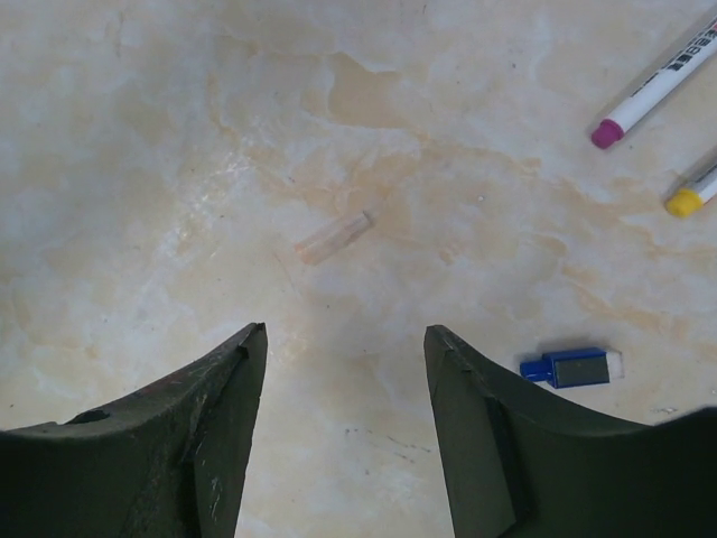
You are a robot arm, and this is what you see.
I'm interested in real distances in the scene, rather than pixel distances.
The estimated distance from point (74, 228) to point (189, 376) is 15 cm.
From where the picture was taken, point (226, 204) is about 20 cm away.
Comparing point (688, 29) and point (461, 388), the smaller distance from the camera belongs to point (461, 388).
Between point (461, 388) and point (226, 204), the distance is 14 cm.
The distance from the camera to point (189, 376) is 10 cm.
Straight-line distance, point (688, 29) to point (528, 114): 7 cm.
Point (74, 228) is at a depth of 21 cm.
